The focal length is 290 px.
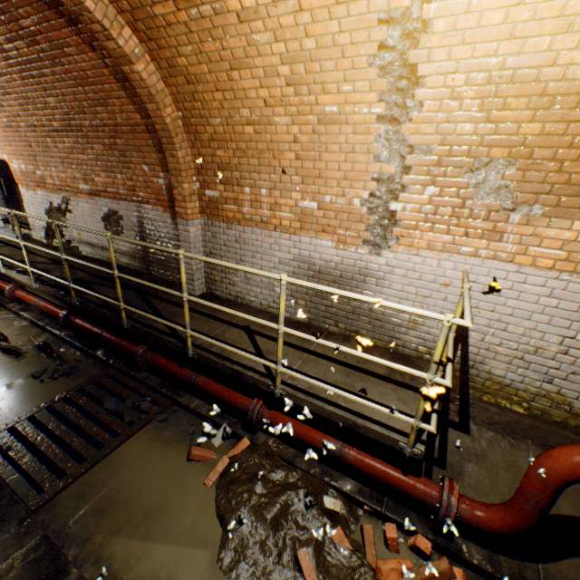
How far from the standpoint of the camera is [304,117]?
123 inches

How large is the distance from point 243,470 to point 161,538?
0.87 meters

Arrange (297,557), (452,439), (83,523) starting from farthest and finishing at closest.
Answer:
(452,439)
(83,523)
(297,557)

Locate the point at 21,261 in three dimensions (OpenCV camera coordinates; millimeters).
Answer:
(-5628, -598, 6074)

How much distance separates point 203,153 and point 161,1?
1.58m

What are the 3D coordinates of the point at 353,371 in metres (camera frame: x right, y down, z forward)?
(0.74, 0.94, 3.35)

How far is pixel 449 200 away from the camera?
9.55ft

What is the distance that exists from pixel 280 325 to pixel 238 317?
1790 millimetres

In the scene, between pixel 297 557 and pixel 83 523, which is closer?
pixel 297 557

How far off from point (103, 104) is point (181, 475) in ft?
17.1

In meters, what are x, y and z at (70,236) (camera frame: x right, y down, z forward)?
(-5.13, -1.26, 6.77)

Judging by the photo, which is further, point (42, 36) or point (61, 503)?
point (42, 36)

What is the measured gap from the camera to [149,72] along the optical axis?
3.42m

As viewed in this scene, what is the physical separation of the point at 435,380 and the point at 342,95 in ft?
8.88

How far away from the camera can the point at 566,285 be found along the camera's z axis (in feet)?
8.91

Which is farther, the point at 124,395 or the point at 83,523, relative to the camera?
the point at 124,395

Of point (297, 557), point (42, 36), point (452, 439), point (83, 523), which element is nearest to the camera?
point (297, 557)

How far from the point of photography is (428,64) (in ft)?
7.73

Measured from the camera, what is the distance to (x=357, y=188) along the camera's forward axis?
3.29 m

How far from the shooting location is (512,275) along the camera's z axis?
2896mm

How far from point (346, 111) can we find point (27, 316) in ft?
22.3

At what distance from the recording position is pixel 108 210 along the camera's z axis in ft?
18.5

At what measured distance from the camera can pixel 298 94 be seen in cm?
299
